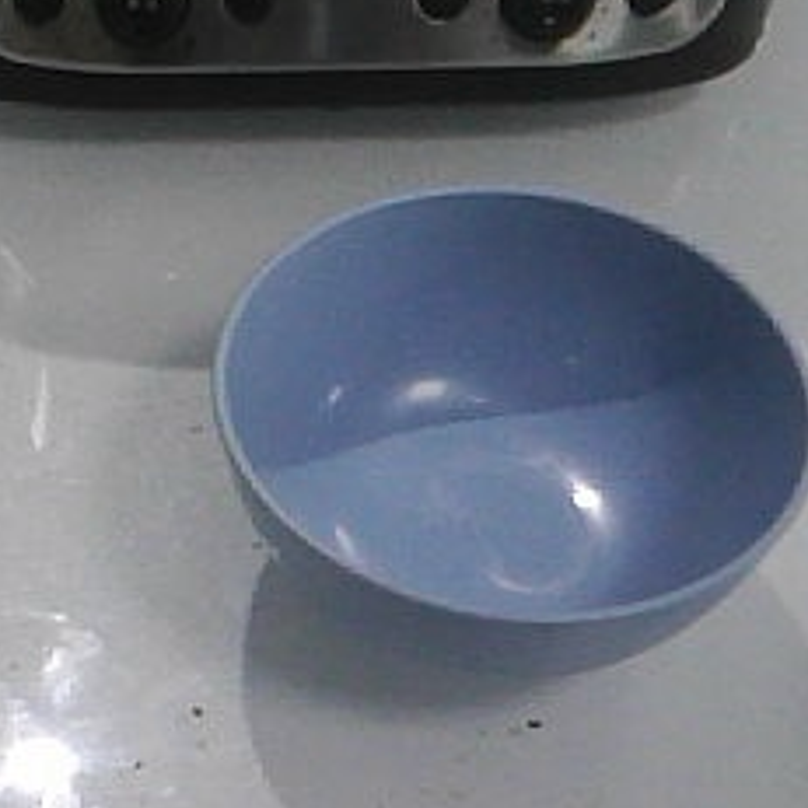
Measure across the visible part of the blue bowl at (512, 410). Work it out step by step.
Physical size ~ 13.4 cm
Opposite edges: (225, 339), (804, 490)
Size in pixels = sqrt((804 - 225)**2 + (490 - 339)**2) = 598 px
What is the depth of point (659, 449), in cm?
42.8
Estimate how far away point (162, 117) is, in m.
0.535
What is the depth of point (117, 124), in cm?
53.3
